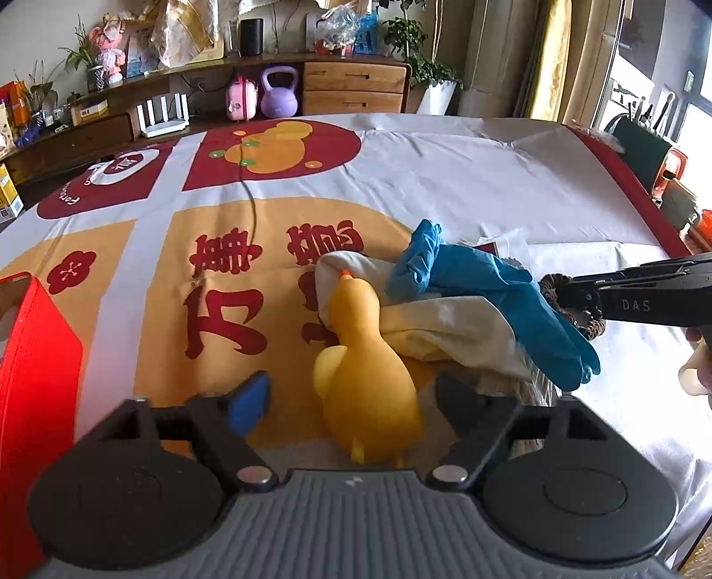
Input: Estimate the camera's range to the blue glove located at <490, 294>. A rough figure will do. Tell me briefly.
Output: Estimated at 176 mm.
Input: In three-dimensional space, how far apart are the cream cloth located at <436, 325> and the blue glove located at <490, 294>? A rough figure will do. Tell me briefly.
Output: Roughly 37 mm in a straight line.
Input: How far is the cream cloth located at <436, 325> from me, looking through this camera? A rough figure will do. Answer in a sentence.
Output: The cream cloth located at <436, 325> sits about 171 mm away.
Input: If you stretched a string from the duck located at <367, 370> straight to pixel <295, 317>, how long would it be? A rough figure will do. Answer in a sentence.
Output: That's roughly 71 mm.
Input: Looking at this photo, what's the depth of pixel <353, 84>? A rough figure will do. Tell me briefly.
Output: Somewhere near 1352 mm.
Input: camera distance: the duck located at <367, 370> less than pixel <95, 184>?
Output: Yes.
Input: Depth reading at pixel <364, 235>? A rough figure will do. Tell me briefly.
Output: 261 mm or so.
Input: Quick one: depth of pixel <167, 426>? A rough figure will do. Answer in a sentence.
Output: Pixel <167, 426> sits about 77 mm away.
